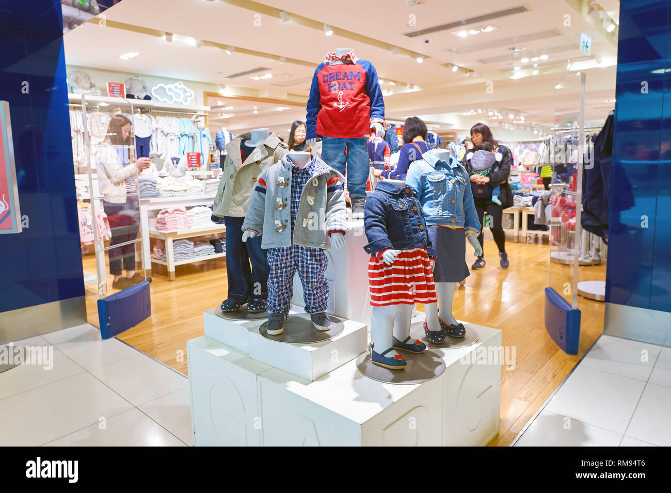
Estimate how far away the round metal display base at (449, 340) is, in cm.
233.8
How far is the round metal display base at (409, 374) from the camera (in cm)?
200.8
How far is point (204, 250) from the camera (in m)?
6.195
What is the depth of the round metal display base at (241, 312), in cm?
251.6
